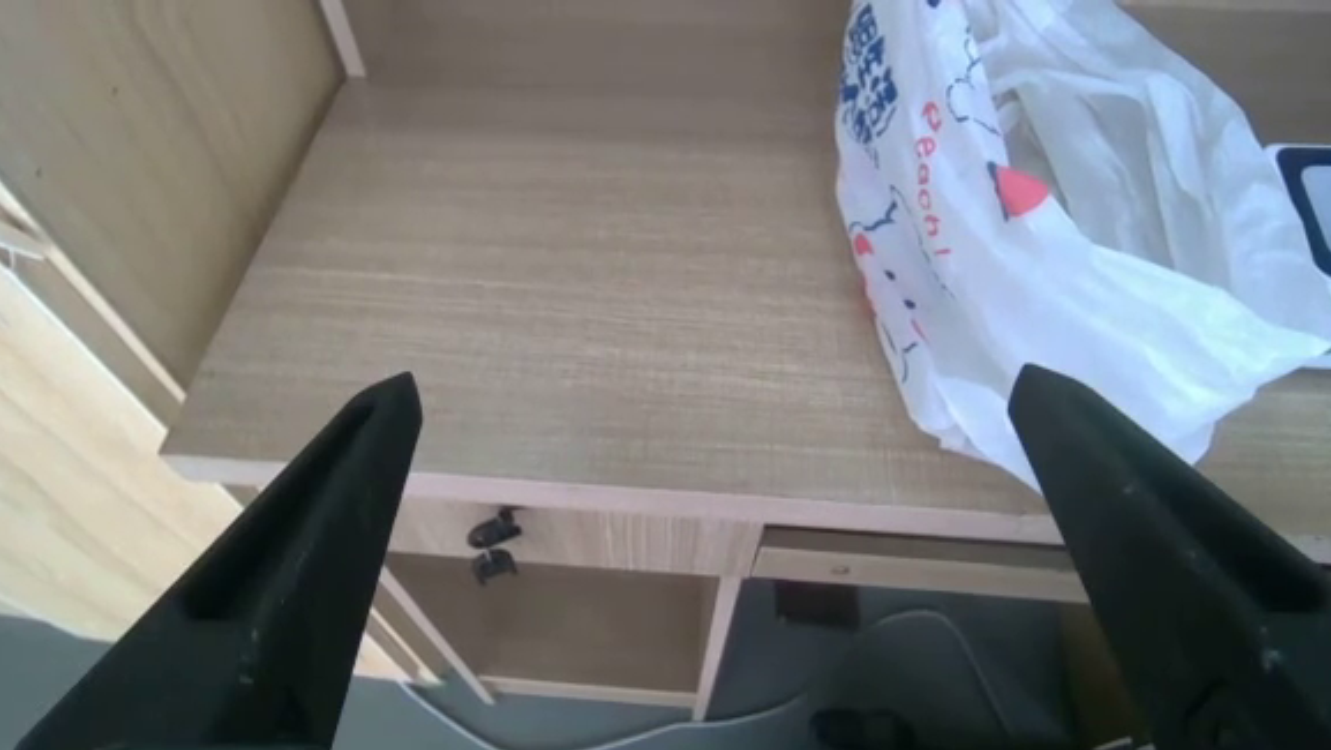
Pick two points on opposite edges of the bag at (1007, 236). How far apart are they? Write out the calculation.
Real size ≈ 20.2 cm
Edge pixels: (864, 283), (1265, 152)
Size in the image = √((1265 - 864)² + (283 - 152)²) = 422 px
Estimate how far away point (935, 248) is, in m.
0.342
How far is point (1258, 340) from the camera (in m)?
0.257
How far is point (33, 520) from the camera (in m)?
0.578
